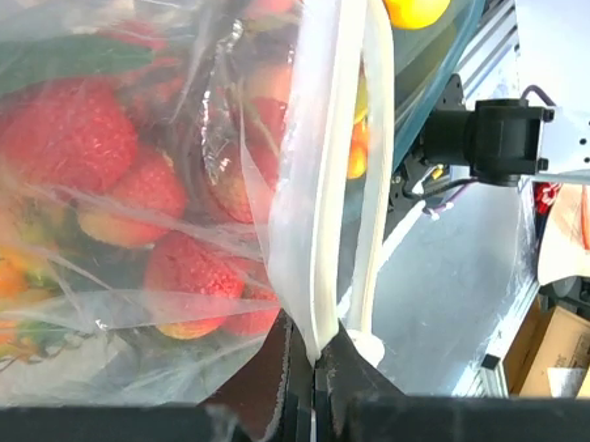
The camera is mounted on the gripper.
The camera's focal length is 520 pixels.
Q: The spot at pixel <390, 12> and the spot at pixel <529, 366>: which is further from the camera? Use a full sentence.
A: Of the spot at pixel <390, 12> and the spot at pixel <529, 366>, the more distant from the viewpoint is the spot at pixel <529, 366>.
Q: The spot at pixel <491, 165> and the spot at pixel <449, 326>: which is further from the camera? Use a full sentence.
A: Of the spot at pixel <491, 165> and the spot at pixel <449, 326>, the more distant from the viewpoint is the spot at pixel <449, 326>.
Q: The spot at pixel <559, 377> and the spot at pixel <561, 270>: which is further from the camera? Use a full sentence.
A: Of the spot at pixel <559, 377> and the spot at pixel <561, 270>, the more distant from the viewpoint is the spot at pixel <559, 377>.
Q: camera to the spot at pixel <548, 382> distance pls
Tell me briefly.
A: The depth of the spot at pixel <548, 382> is 125.8 centimetres.
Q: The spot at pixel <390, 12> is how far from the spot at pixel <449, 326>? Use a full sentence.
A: The vector from the spot at pixel <449, 326> to the spot at pixel <390, 12> has a length of 46.9 centimetres.
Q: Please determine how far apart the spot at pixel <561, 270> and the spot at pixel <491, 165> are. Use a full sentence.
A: Going straight from the spot at pixel <561, 270> to the spot at pixel <491, 165> covers 59.3 centimetres.
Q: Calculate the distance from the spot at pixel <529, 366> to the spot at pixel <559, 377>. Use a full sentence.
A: The actual distance between the spot at pixel <529, 366> and the spot at pixel <559, 377> is close to 7.6 centimetres.
